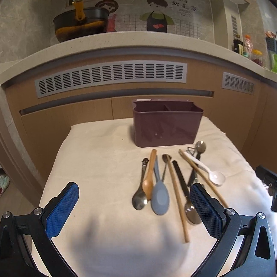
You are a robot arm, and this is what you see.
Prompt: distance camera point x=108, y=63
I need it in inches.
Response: Roughly 15.3 inches from the viewpoint.

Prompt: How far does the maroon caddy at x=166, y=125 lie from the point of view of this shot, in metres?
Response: Close to 0.322 metres.

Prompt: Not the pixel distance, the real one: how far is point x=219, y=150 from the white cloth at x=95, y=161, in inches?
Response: ~13.7 inches

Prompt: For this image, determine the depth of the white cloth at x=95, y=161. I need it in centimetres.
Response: That's 31.1 centimetres.

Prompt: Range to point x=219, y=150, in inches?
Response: The depth is 12.9 inches.

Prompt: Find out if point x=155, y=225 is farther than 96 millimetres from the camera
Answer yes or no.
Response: yes

